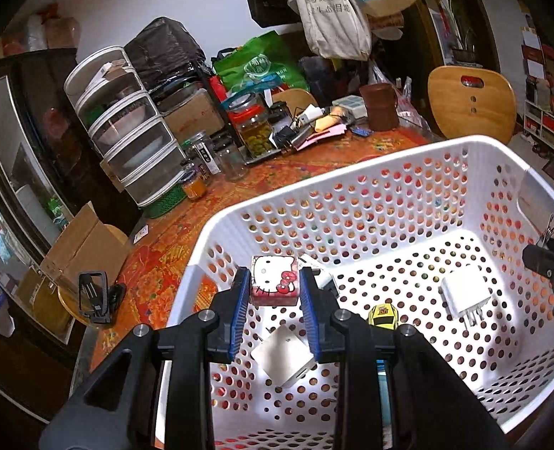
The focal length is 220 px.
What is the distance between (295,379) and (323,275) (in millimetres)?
107

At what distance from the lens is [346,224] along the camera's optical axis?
22.7 cm

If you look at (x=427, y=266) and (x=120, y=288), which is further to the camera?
(x=120, y=288)

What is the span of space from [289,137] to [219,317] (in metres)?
0.554

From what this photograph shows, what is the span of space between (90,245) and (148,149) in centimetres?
34.1

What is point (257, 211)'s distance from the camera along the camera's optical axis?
0.216 meters

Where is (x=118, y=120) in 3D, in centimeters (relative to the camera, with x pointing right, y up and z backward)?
(-47.4, 30.7, -47.1)

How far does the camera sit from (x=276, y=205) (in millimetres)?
212

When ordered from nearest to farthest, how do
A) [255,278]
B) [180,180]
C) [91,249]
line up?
[255,278] < [91,249] < [180,180]

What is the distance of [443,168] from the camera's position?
0.167 meters

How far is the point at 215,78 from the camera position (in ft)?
3.275

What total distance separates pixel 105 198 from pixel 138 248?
0.769 m

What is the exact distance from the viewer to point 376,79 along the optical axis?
0.650 m

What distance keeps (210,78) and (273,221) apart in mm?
1180

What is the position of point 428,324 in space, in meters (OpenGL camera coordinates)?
(0.149, -0.099, -0.159)

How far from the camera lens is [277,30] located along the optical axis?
3.031 feet

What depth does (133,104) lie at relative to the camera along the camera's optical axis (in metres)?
0.484

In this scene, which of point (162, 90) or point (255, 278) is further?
point (162, 90)

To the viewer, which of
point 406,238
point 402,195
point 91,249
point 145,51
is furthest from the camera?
point 145,51

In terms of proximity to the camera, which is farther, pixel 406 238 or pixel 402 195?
pixel 406 238

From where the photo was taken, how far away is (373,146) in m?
0.447

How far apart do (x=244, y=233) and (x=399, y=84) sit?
861mm

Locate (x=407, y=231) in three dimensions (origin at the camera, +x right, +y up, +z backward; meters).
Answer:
(0.148, -0.009, -0.217)
